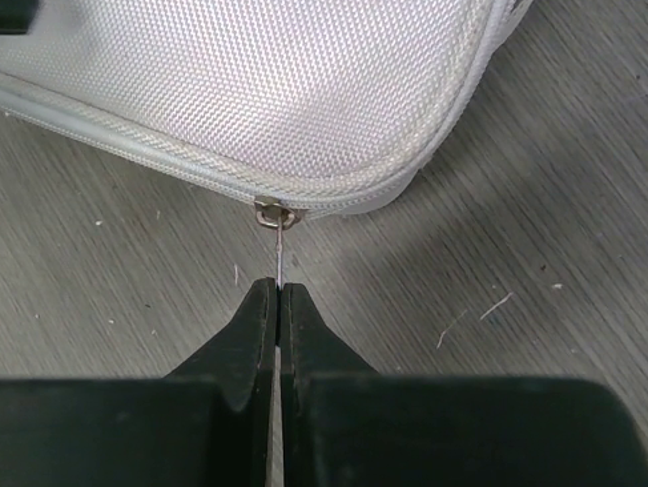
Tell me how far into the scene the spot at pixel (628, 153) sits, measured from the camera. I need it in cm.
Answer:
21.2 cm.
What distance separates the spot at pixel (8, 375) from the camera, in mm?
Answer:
265 mm.
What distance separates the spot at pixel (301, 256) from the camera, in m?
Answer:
0.236 m.
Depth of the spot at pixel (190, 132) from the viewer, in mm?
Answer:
139 mm.
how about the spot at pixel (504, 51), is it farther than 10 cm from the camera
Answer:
Yep.
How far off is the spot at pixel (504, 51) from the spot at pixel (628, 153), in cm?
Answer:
6.3 cm.
